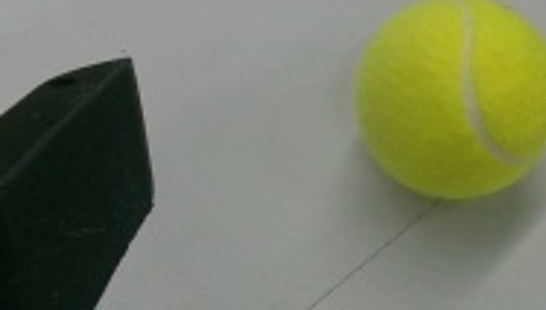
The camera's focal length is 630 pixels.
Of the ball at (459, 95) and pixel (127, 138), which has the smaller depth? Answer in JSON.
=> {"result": "pixel (127, 138)"}
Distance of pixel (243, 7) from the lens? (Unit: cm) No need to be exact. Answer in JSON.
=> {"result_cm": 27}
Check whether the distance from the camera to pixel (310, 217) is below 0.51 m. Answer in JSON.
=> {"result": true}
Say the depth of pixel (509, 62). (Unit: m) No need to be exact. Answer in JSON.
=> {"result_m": 0.17}
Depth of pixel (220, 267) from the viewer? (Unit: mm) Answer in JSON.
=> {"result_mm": 208}
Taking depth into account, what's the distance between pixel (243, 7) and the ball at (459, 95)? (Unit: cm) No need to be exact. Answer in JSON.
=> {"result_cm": 13}
